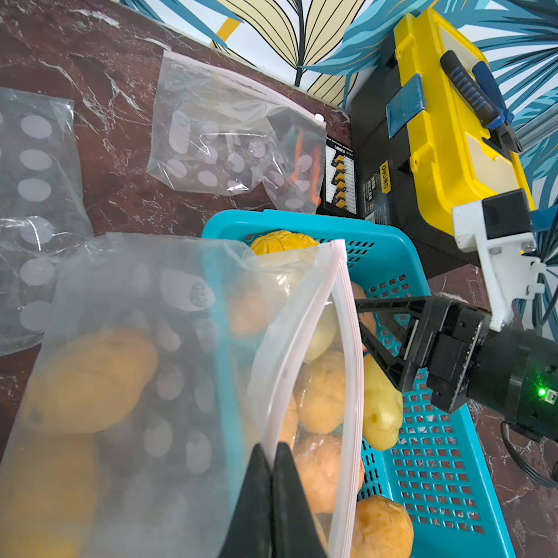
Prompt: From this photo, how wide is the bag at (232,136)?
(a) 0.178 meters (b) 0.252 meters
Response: (b)

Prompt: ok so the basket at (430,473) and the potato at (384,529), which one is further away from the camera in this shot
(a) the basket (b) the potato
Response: (a)

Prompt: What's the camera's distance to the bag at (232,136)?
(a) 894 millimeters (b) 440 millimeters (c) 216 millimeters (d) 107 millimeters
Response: (b)

